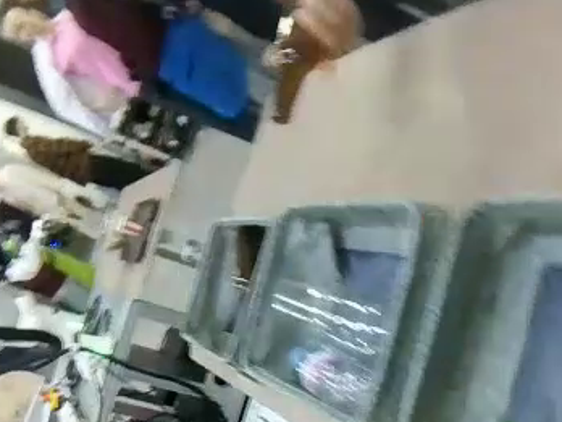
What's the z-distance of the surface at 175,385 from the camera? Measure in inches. 96.6 inches
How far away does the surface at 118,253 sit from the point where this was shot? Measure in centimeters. 266.8 centimeters
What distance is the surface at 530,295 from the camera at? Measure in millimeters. 474 millimeters
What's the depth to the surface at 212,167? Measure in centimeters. 382.7 centimeters
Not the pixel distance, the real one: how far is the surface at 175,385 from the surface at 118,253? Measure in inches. 26.5 inches
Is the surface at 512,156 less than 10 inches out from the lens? No
